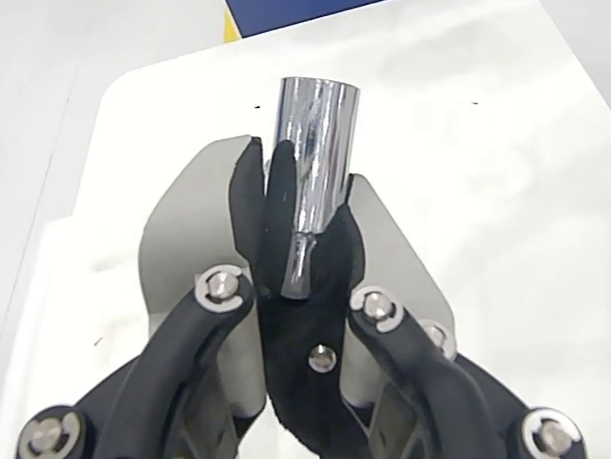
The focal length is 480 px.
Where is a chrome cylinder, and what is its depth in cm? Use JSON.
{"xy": [318, 111], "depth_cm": 11.4}
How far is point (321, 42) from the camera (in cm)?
64.1
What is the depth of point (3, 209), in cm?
149.6
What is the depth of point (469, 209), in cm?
44.6
